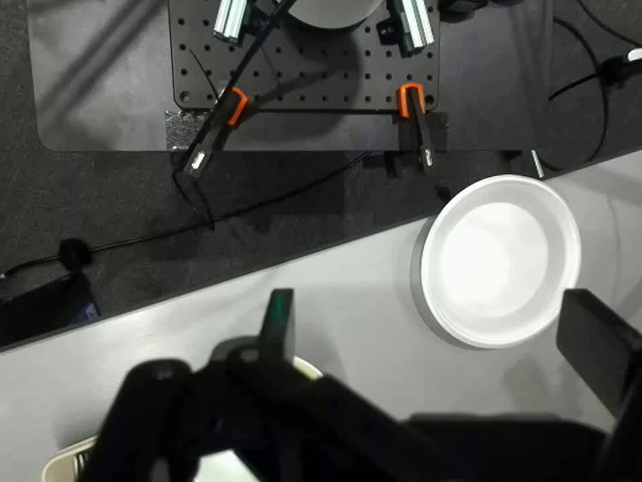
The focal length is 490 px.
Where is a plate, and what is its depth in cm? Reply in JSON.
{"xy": [495, 262], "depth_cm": 64.8}
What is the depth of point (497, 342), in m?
0.64
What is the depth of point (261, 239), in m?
1.37
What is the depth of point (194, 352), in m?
0.59
